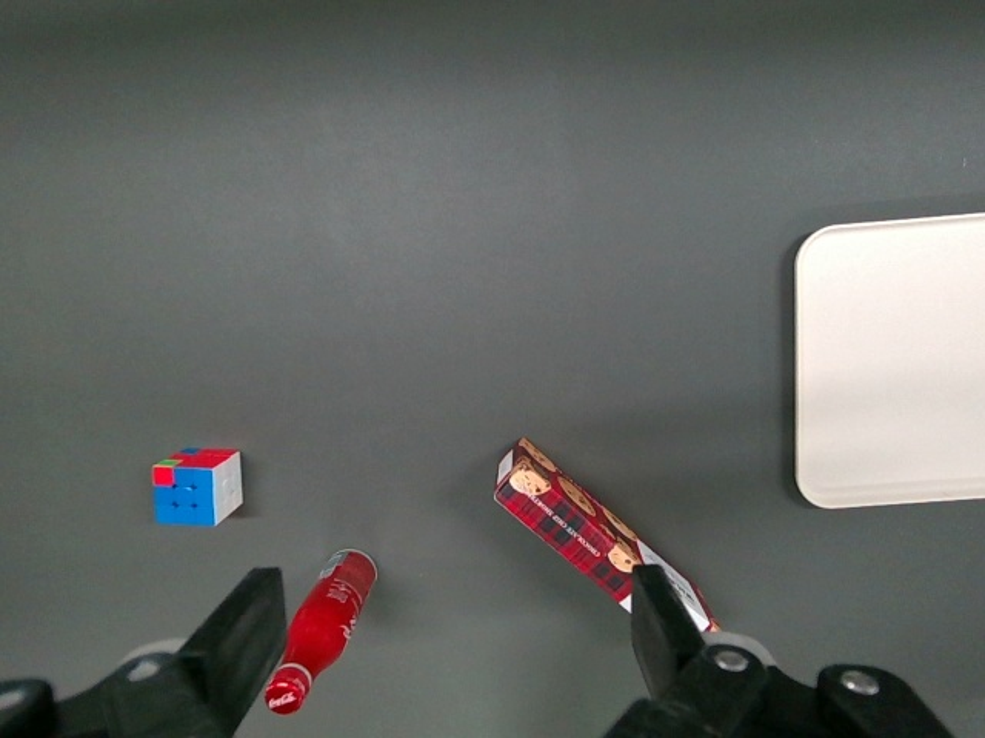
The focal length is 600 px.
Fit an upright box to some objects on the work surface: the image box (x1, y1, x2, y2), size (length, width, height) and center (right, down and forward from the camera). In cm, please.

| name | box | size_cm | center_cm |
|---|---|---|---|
| rubik's cube | [152, 447, 243, 526] | [6.3, 6.0, 5.8] | [-27.1, 10.6, 56.1] |

